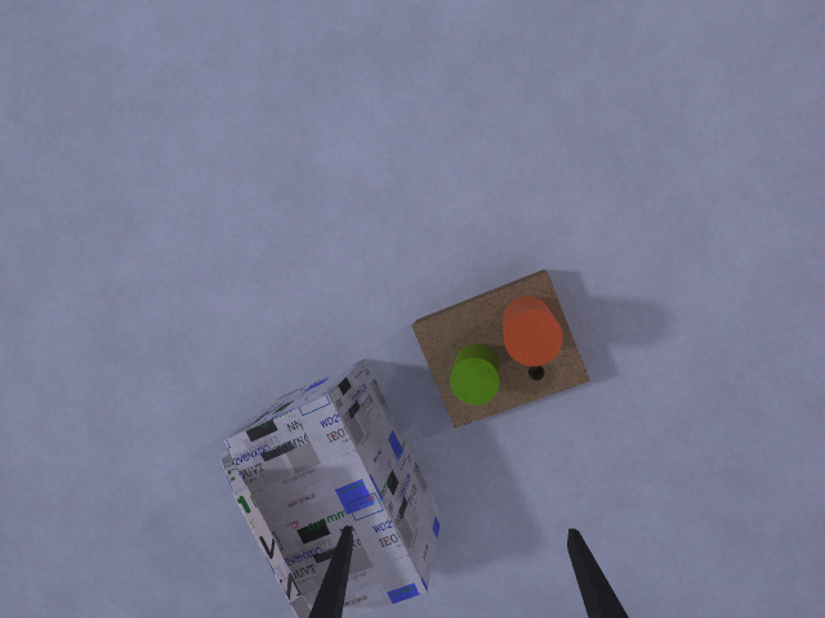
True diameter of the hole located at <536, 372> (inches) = 0.4
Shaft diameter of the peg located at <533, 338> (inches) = 1.3
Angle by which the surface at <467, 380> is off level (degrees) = 0
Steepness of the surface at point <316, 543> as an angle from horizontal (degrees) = 0
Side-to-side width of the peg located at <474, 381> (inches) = 1.2
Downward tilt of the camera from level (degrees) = 78
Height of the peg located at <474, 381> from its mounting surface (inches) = 1.6
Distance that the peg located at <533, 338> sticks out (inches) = 2.4
